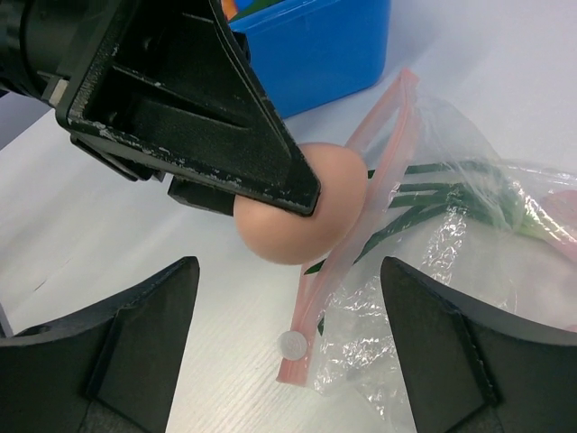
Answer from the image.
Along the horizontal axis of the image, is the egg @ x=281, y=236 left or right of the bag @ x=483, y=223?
left
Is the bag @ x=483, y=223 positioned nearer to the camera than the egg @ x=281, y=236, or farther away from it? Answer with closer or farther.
farther
